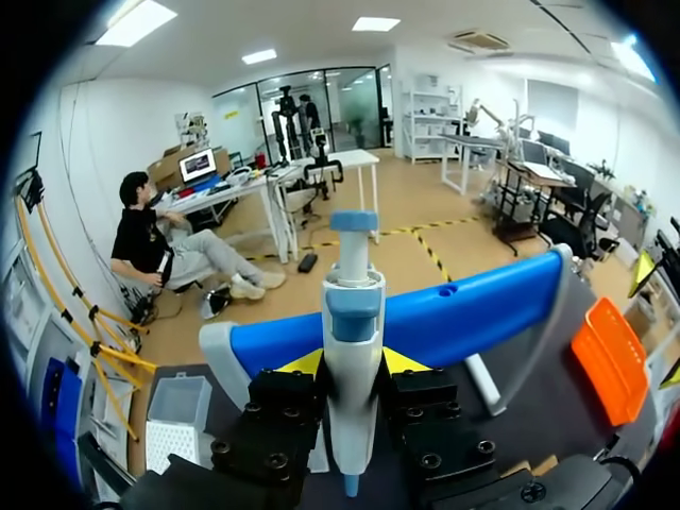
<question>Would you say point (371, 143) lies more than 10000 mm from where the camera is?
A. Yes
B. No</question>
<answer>B.</answer>
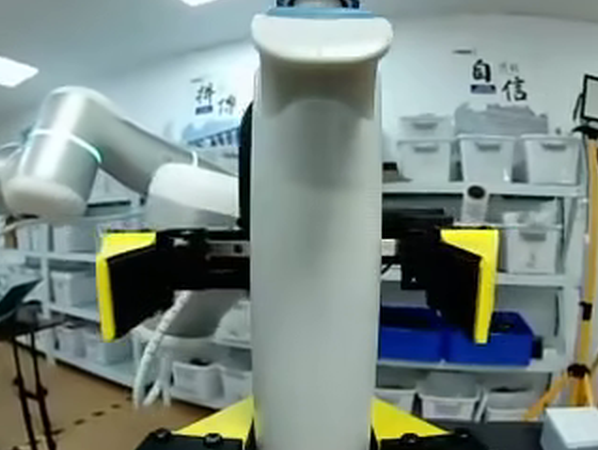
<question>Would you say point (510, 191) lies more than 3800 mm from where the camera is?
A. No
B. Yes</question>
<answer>A.</answer>
